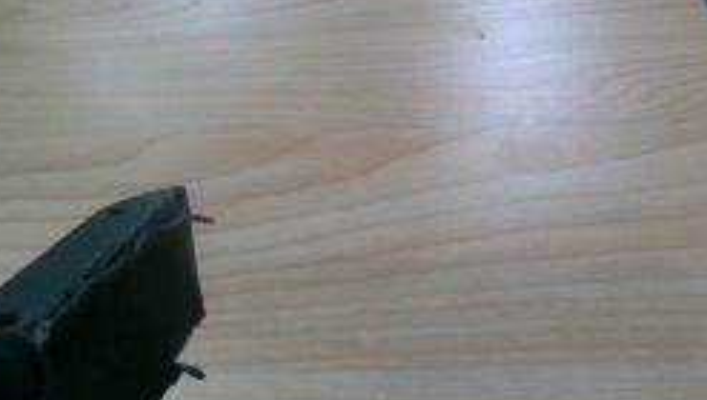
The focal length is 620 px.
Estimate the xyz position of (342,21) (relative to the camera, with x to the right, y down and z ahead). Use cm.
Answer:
(-0.4, -7.4, 25.6)

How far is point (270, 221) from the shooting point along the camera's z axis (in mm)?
180

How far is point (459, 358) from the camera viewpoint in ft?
0.462

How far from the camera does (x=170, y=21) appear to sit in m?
0.273

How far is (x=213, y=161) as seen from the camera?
0.666ft

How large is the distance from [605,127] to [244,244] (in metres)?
0.115

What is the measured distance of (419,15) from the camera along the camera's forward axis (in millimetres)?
252

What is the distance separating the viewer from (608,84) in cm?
20.4

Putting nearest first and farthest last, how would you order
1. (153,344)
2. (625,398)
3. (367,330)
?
1. (153,344)
2. (625,398)
3. (367,330)

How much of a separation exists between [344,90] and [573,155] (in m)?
0.084

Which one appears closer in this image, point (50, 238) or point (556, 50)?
point (50, 238)

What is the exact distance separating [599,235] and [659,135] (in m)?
0.047

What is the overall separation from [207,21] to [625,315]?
207 mm

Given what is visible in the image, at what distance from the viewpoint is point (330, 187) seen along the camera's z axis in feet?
0.614

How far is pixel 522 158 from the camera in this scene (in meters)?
0.184

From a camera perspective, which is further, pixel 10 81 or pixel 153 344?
pixel 10 81

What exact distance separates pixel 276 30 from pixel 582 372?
0.184 m

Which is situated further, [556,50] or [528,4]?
[528,4]

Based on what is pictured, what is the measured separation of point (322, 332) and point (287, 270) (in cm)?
2.3

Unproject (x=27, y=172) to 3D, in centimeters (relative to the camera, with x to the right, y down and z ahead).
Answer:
(-10.4, -0.9, 21.1)

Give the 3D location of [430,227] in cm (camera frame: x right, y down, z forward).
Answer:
(2.2, 0.7, 17.0)

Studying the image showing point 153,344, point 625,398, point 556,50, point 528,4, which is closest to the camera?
point 153,344

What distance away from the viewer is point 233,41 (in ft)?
0.838
